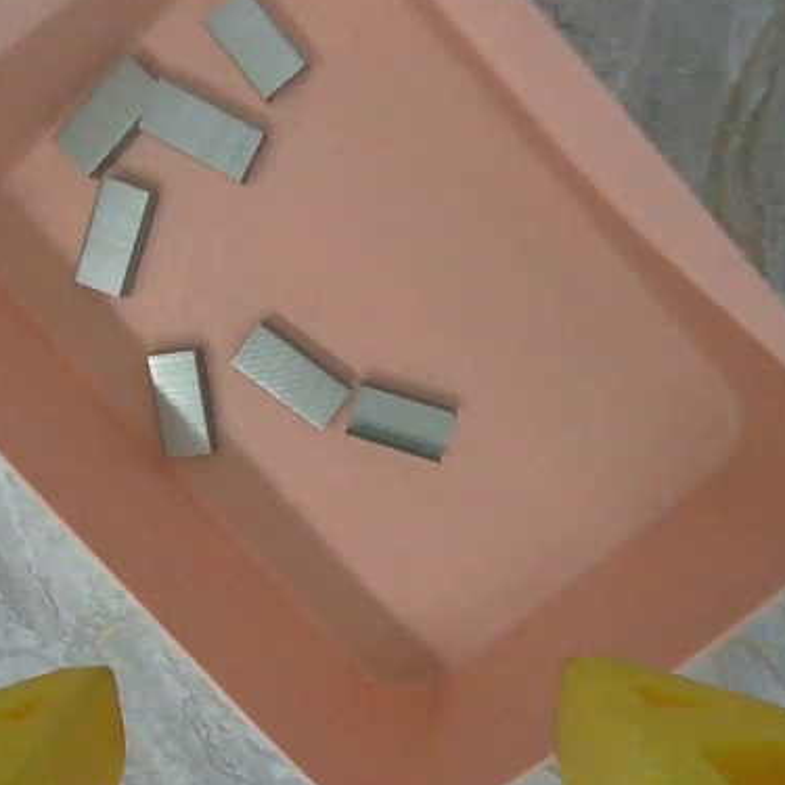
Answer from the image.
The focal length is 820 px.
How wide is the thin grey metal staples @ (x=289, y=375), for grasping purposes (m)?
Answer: 0.013 m.
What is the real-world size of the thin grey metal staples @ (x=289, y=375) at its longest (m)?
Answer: 0.027 m.
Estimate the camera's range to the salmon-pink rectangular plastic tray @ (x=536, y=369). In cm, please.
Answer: 19.2 cm.
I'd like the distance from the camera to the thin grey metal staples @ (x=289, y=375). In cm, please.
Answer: 19.6 cm.
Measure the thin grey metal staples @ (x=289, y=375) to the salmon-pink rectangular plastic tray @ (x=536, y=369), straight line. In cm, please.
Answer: 5.8 cm.
